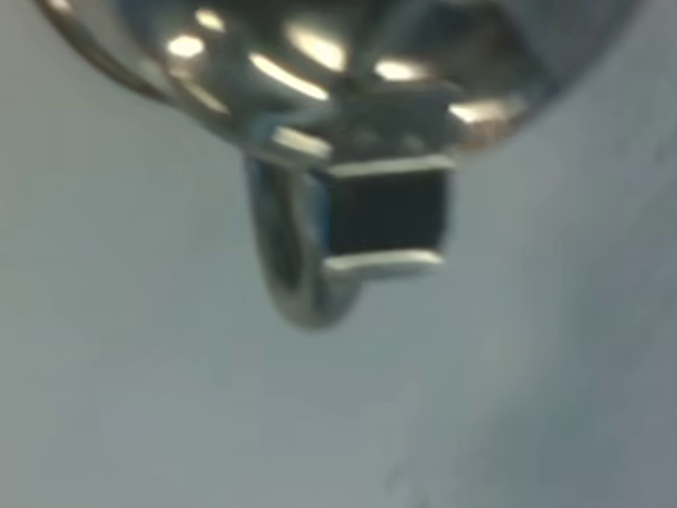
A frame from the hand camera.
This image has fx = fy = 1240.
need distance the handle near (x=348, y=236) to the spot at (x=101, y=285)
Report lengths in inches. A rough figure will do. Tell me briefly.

Around 4 in.

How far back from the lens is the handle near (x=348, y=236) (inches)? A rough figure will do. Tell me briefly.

Roughly 7 in.

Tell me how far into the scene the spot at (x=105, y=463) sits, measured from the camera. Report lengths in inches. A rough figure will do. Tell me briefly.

The depth is 11 in.

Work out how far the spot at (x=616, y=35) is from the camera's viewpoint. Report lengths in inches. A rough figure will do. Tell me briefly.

Depth: 10 in.

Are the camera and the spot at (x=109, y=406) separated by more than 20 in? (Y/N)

N

